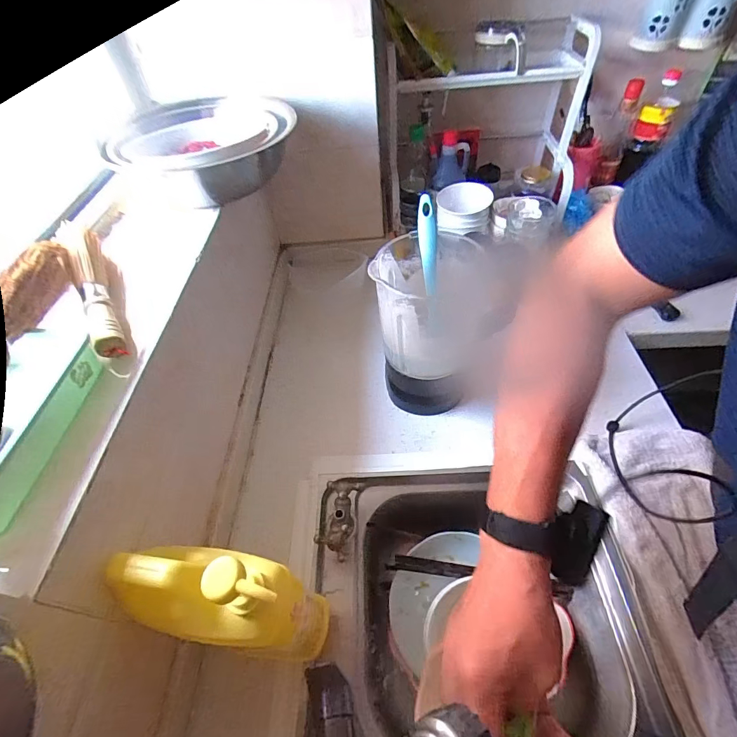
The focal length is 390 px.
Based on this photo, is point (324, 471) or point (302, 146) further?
point (302, 146)

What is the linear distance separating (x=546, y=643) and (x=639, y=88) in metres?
1.121

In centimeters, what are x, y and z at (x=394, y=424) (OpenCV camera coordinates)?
(4.4, 9.6, 66.5)

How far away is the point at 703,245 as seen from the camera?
0.749 feet

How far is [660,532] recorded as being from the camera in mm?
504

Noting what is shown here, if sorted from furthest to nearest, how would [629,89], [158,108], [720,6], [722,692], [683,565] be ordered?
[629,89] > [720,6] > [158,108] > [683,565] > [722,692]

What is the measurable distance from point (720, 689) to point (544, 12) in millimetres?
1053

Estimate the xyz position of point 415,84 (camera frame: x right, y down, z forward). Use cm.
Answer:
(9.6, -58.5, 80.6)

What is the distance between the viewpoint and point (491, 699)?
0.928 feet

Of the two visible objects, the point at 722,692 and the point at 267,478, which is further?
the point at 267,478

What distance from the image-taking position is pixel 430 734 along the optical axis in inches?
7.90

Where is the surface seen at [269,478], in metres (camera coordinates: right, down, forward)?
(-0.156, 0.174, 0.617)

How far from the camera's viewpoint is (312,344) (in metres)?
0.794

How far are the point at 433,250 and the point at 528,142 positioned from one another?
0.772 m

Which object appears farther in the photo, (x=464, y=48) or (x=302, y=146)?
(x=464, y=48)

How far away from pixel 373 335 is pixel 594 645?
58.3cm

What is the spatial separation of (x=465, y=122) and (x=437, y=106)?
4.29 inches

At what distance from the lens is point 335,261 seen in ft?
3.026

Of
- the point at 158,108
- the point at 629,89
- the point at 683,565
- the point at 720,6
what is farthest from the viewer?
the point at 629,89

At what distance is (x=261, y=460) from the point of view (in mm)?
639

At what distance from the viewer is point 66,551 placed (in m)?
0.304

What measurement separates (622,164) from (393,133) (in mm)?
599

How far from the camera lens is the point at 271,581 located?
1.084 ft
